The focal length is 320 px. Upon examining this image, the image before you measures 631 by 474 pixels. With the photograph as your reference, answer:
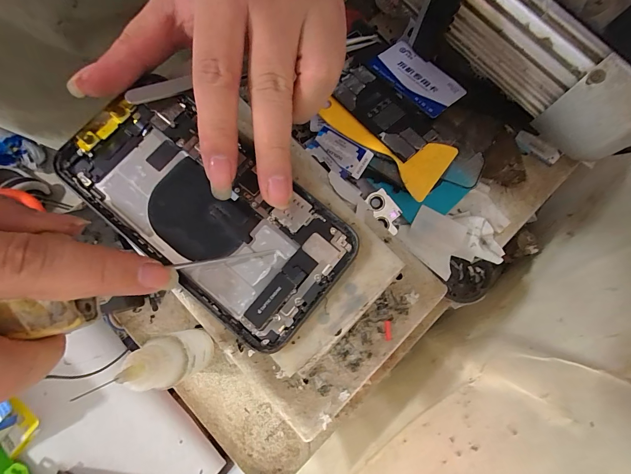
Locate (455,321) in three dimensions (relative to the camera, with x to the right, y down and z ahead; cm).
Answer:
(17.4, 10.4, 39.4)

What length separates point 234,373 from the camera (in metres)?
0.27

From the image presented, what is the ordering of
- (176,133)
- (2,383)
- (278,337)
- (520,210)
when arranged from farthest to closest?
(520,210) > (176,133) > (278,337) > (2,383)

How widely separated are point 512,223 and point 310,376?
0.24 meters

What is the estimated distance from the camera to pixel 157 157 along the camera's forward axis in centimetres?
16.9

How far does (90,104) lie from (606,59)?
1.324 feet

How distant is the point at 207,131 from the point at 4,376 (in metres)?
0.12

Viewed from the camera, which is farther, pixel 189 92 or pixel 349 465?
pixel 349 465

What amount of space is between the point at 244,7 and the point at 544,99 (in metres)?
0.23

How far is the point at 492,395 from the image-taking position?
0.828 ft

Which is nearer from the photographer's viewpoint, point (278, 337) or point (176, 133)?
point (278, 337)

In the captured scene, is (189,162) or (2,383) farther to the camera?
(189,162)

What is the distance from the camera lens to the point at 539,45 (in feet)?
0.75

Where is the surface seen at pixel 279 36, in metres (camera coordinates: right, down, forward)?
(-0.016, -0.091, 0.144)

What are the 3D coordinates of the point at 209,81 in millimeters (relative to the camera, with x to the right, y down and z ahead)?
(-47, -69, 141)

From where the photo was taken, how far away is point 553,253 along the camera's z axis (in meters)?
0.36

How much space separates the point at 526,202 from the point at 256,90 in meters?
0.29

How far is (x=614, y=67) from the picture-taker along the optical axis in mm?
203

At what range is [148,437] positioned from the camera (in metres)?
0.67

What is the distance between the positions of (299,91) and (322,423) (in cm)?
18.9

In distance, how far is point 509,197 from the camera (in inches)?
12.12

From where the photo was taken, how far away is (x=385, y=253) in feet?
0.54

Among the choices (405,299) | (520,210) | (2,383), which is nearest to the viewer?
(2,383)
